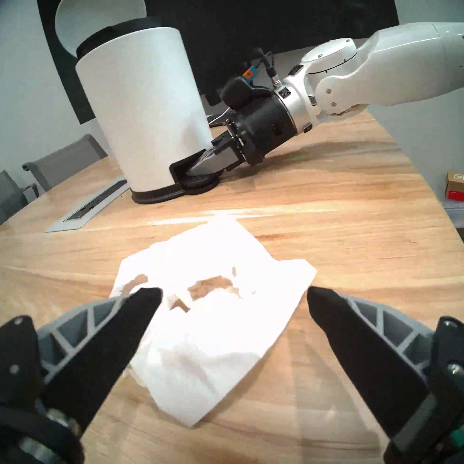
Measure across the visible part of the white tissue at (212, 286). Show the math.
Physical size: about 12.6 cm
Endpoints: (131, 372), (257, 240)
Apparent size = sqrt((257 - 131)^2 + (372 - 240)^2) = 182 px
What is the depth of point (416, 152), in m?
0.987
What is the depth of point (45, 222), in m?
0.456
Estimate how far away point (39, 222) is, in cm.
47.9
